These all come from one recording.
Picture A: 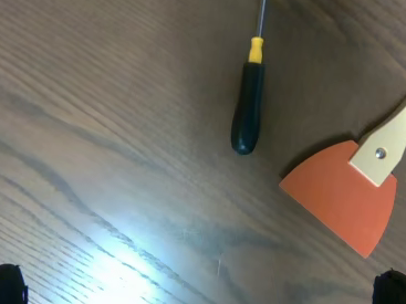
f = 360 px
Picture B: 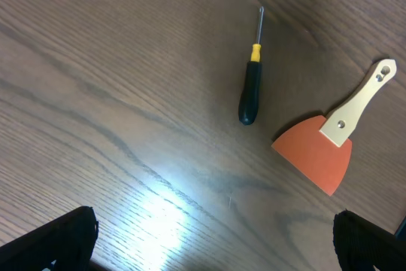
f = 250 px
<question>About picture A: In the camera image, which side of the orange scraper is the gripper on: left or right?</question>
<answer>left</answer>
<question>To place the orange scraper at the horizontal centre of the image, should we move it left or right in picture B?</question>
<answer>left</answer>
